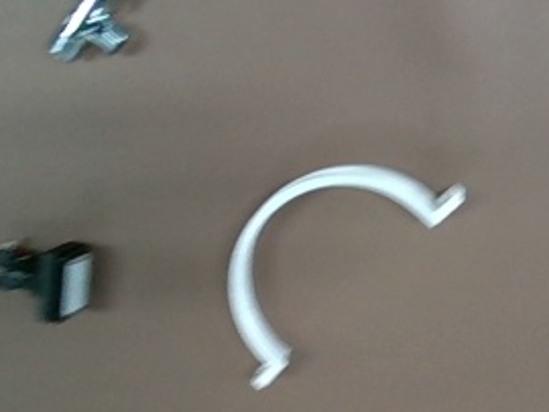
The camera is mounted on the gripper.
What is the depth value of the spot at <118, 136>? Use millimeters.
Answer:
around 559 millimeters
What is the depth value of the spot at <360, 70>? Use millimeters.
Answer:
around 525 millimeters
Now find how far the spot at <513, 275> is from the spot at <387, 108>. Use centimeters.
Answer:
around 15.0 centimeters
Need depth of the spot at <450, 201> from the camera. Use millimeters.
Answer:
around 528 millimeters
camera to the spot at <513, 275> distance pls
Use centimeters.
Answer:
around 54.6 centimeters
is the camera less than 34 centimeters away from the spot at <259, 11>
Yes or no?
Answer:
no
